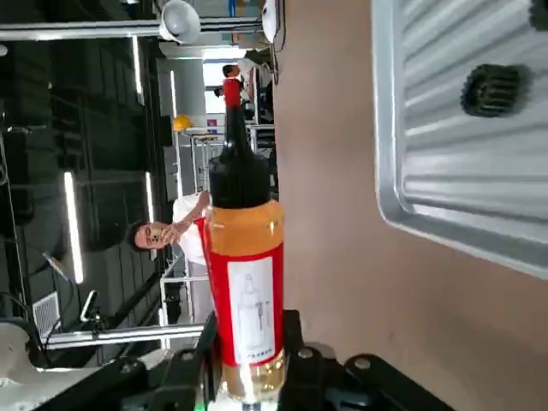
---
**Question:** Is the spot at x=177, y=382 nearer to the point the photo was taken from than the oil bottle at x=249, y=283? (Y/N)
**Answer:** Y

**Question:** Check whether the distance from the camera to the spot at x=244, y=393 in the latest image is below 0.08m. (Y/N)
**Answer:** N

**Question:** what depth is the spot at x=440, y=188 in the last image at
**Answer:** 0.194m

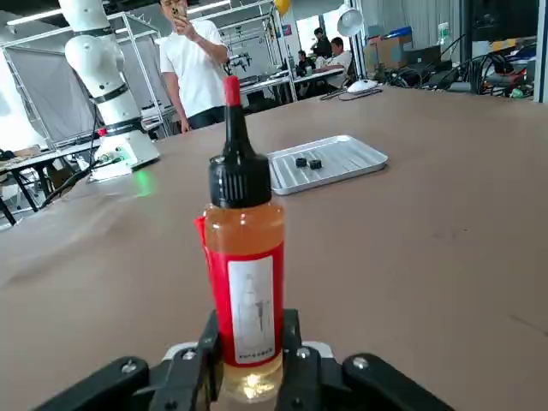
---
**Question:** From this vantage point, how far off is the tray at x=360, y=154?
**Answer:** 0.615m

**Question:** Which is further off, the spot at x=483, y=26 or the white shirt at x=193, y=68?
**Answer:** the white shirt at x=193, y=68

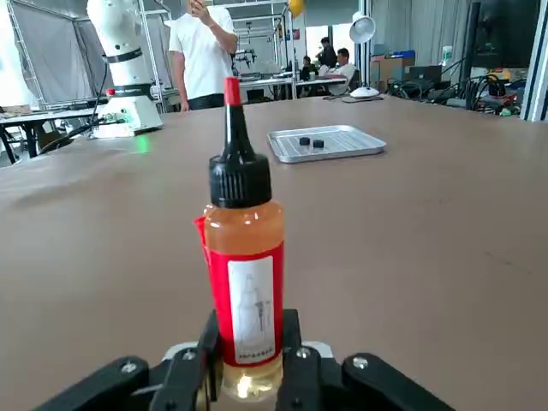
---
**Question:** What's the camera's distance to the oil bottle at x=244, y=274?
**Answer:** 0.116m

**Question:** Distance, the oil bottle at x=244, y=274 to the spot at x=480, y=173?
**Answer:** 0.438m

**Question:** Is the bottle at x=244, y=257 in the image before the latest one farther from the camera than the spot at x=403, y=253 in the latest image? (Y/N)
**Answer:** N

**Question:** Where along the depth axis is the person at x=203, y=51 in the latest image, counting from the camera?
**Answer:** 2.268m

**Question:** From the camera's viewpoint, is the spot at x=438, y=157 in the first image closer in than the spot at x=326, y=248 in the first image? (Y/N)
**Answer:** Y

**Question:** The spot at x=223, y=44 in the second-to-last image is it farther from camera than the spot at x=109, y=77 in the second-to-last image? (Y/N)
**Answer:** Y

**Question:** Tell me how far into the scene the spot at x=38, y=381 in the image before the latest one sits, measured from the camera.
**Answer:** 0.273m

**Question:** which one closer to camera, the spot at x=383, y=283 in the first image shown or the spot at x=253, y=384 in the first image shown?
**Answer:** the spot at x=253, y=384 in the first image shown

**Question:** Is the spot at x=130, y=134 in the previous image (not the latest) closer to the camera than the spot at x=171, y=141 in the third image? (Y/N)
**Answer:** N

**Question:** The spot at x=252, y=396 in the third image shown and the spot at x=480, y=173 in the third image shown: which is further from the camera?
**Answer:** the spot at x=480, y=173 in the third image shown

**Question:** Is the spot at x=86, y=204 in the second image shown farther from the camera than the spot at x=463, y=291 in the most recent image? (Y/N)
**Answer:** Y

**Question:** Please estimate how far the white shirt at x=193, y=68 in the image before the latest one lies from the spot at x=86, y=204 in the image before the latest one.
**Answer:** 1.730m

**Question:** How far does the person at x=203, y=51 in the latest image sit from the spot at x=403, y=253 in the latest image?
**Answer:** 2.357m

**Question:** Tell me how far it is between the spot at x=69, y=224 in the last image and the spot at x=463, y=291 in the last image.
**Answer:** 0.414m

